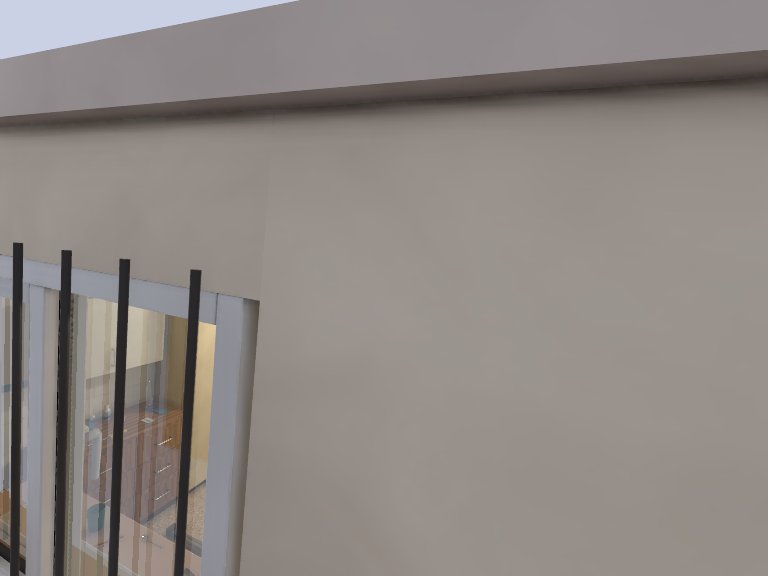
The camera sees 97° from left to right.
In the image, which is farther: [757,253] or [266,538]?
[266,538]

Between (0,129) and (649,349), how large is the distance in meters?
1.167

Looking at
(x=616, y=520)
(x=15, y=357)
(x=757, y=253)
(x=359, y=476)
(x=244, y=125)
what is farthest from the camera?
(x=15, y=357)

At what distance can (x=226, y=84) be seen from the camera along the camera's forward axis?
42.8 centimetres

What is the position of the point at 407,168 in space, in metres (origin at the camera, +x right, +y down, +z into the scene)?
(0.027, -0.138, 0.390)

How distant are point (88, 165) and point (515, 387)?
2.541ft

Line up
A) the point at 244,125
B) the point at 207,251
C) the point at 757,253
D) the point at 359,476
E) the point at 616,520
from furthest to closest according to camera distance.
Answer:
the point at 207,251, the point at 244,125, the point at 359,476, the point at 616,520, the point at 757,253

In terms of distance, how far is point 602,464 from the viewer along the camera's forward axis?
1.093 feet

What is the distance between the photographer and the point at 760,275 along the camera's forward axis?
28.5cm

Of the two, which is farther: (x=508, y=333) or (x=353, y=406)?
(x=353, y=406)

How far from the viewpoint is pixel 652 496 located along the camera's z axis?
32.0 centimetres

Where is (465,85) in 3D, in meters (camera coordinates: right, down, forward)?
(0.083, -0.205, 0.341)

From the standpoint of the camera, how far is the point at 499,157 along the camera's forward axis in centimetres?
35.4

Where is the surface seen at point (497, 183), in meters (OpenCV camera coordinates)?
(0.120, -0.110, 0.356)

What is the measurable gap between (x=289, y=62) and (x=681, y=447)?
1.864 feet

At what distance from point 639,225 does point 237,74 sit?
482 mm

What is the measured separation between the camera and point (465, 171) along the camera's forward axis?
0.367 metres

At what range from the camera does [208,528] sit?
531mm

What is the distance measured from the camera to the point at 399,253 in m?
0.398

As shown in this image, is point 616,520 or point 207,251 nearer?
point 616,520

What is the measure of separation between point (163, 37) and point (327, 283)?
411 millimetres

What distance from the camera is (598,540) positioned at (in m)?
0.337

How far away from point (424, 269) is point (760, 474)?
1.138ft
